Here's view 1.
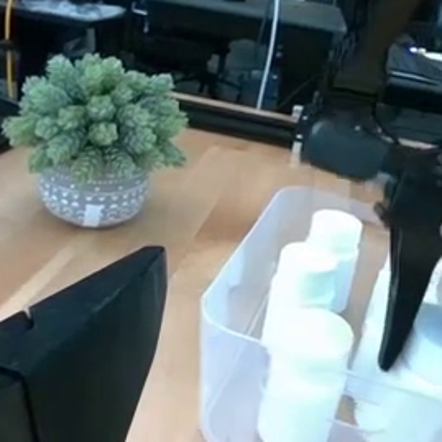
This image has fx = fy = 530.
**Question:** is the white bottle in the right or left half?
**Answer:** Right

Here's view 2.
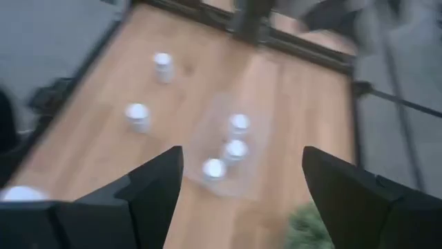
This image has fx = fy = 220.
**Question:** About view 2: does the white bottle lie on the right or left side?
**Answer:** Left

